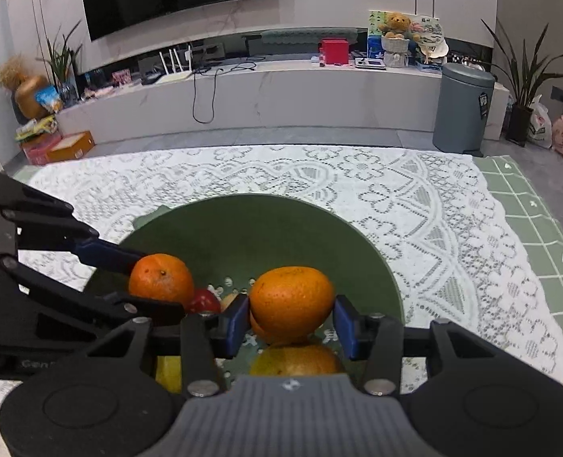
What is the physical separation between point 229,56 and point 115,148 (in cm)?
88.5

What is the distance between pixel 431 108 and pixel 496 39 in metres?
0.65

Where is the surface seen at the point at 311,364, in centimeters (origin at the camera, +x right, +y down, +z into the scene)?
(1.4, 6.5, 13.3)

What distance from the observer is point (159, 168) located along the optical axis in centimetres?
44.8

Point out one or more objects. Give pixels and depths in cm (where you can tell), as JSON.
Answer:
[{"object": "green grid mat", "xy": [538, 240], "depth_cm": 25.8}, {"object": "long white TV bench", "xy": [296, 92], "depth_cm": 136.0}, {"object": "bowl", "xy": [256, 233], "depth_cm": 23.5}, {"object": "grey pedal bin", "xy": [463, 108], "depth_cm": 103.2}, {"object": "red apple", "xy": [204, 301], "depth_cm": 21.8}, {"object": "lace cloth", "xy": [417, 209]}]

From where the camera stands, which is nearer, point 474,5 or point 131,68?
point 474,5

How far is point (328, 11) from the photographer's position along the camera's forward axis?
1259 mm

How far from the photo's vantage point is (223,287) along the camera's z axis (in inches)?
10.07

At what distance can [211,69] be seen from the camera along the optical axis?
57.03 inches

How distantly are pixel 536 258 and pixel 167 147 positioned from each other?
1598 millimetres

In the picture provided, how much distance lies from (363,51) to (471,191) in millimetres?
1429

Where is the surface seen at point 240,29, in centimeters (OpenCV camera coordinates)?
(-23.7, -109.9, 138.5)

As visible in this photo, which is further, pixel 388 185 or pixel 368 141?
pixel 368 141

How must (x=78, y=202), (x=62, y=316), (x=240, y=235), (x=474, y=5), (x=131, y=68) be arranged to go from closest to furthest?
(x=62, y=316) → (x=240, y=235) → (x=78, y=202) → (x=474, y=5) → (x=131, y=68)

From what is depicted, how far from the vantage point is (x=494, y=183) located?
0.35 metres

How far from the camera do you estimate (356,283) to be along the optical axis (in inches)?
7.43

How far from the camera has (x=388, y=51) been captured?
1.26m

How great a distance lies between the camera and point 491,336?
19.3 cm
